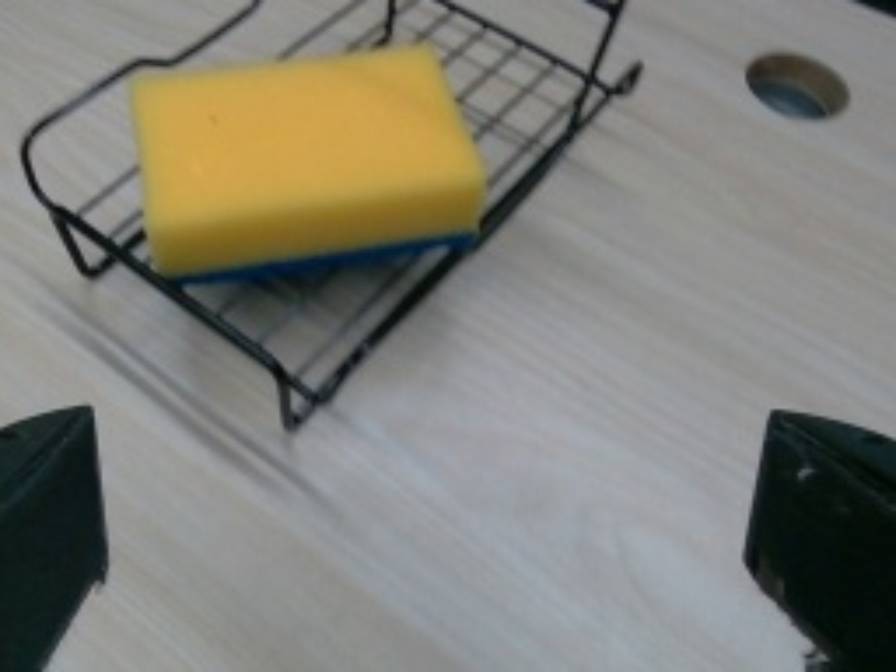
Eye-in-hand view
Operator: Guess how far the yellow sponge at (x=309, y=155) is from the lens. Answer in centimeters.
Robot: 24.3
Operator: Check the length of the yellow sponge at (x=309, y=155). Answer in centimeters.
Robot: 10.7
